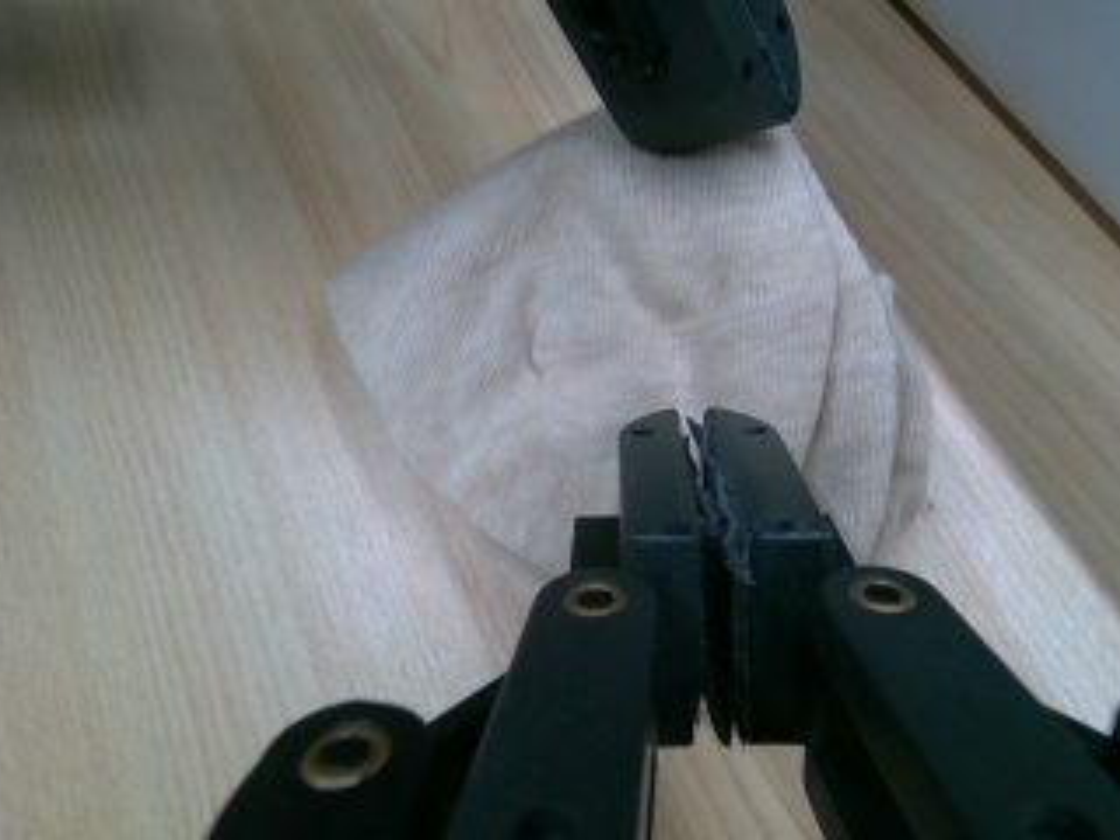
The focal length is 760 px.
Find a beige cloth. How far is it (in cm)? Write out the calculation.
Position in the image: (621, 285)
Edge pixels: (464, 505), (859, 252)
Apparent size = sqrt((859 - 464)**2 + (505 - 252)**2) = 469 px
True size ~ 6.3 cm
Distance = focal length * true size / apparent size = 760 * 6.3 / 469 = 10.2 cm
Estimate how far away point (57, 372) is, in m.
0.15
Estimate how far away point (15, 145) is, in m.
0.17
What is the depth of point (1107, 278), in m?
0.14
